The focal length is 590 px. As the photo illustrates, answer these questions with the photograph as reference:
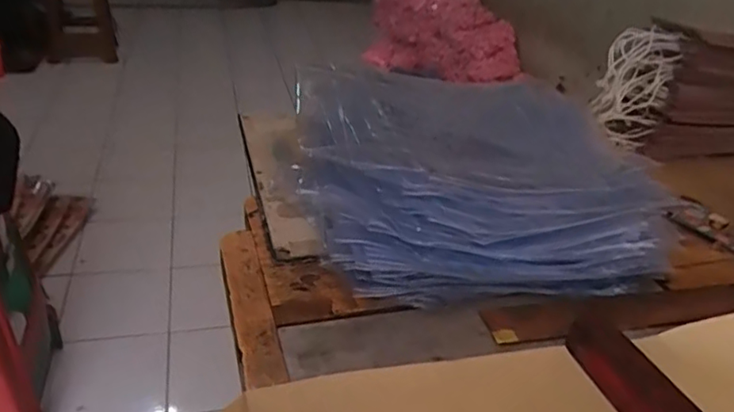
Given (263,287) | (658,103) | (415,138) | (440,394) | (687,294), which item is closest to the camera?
(440,394)

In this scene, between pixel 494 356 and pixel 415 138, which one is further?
pixel 415 138

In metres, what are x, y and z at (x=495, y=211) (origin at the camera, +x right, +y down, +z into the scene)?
(0.125, 0.005, 0.581)

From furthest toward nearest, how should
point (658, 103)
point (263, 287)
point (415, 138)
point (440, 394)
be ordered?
point (658, 103) → point (415, 138) → point (263, 287) → point (440, 394)

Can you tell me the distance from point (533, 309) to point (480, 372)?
11.5 centimetres

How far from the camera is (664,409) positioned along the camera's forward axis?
358 mm

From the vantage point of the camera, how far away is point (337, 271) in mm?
593

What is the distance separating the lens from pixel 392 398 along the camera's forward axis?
453 mm

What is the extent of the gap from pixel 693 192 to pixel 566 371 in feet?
1.501

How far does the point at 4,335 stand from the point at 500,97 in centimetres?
127.1

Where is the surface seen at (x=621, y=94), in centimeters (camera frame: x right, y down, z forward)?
(40.6, -17.7, 94.6)

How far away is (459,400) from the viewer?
1.536 feet

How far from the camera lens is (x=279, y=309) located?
539 mm

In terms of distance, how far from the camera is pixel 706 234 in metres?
0.740

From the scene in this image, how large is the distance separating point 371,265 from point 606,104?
2.010ft

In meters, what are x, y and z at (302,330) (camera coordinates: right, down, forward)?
(-0.056, 0.109, 0.519)

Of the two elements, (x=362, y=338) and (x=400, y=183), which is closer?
(x=362, y=338)

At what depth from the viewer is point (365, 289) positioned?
0.544 metres

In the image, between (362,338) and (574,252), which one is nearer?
(362,338)

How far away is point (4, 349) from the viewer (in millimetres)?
1404

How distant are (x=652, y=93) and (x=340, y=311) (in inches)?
25.76

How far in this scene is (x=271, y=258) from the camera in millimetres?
601

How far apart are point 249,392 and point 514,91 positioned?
58.8cm
